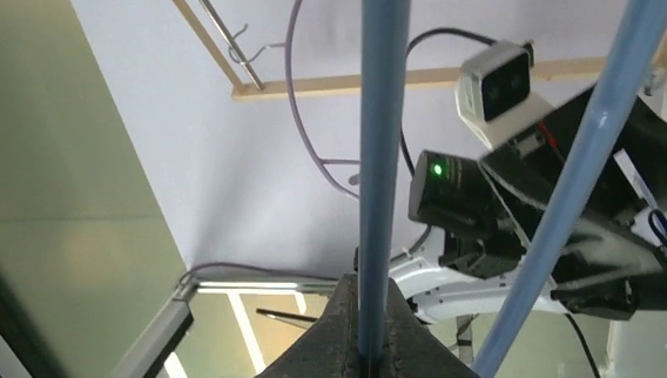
Checking the spot at column 118, row 48 against the spot at column 342, row 350, the one with less depth is the spot at column 342, row 350.
The segment joining the spot at column 485, row 135 and the spot at column 89, row 8 has a length of 84 centimetres.
From the viewpoint of this photo, the spot at column 89, row 8 is 94 centimetres away.
The distance from the camera to the spot at column 32, row 39 is 123 centimetres.
The spot at column 51, row 221 appears at a camera distance of 151 centimetres.
The range from the camera to the spot at column 485, row 135 is 35 centimetres.
The camera sees the spot at column 123, row 206 at a depth of 139 centimetres.
